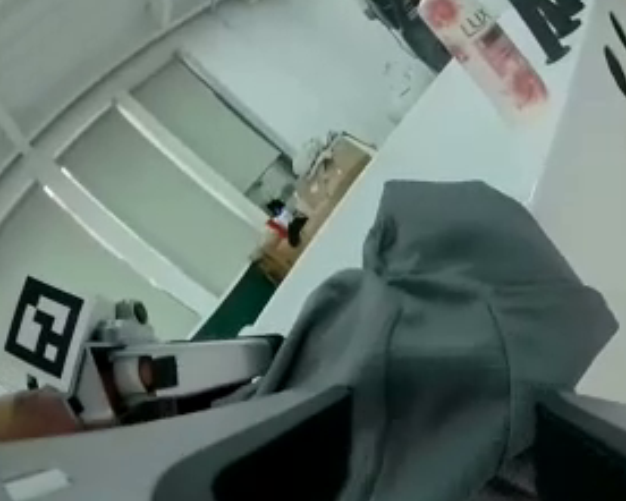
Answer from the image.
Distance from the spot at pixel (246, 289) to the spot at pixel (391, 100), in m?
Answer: Taking depth into account, the spot at pixel (391, 100) and the spot at pixel (246, 289) are 2.53 m apart.
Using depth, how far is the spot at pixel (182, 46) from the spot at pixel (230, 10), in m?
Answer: distance from the spot at pixel (182, 46) to the spot at pixel (230, 10) is roughly 0.74 m
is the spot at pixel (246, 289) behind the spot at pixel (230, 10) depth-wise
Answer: No.
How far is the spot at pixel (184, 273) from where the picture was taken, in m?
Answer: The spot at pixel (184, 273) lies at roughly 3.31 m from the camera.
